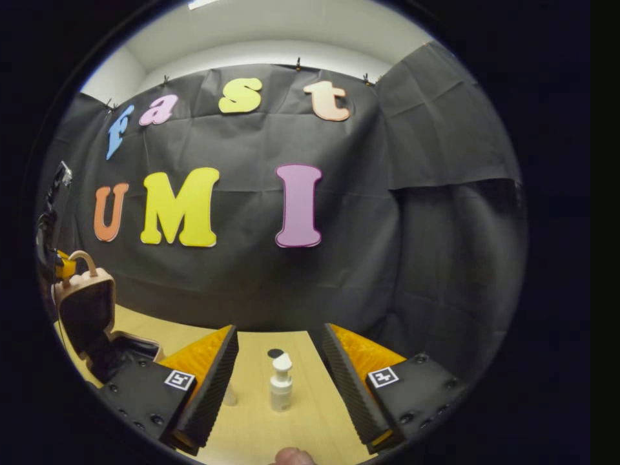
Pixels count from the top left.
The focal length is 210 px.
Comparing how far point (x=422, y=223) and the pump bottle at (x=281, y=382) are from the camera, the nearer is the pump bottle at (x=281, y=382).
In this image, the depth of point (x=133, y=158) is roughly twenty-six inches.
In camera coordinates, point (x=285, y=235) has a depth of thirty inches.
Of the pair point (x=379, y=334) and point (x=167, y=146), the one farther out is point (x=379, y=334).
